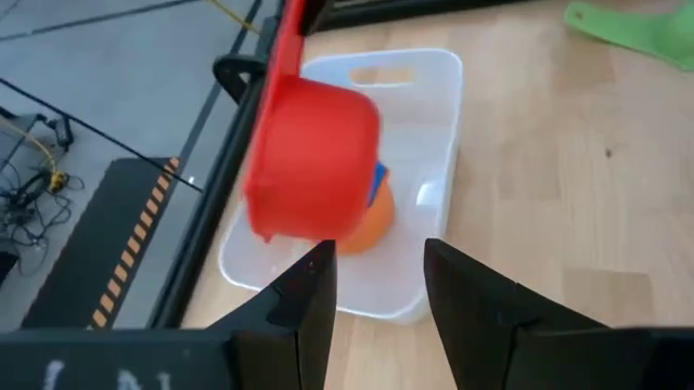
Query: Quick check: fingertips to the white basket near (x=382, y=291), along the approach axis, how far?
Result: 0.130 m forward.
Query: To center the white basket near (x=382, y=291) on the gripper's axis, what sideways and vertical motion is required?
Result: 0.014 m right and 0.102 m down.
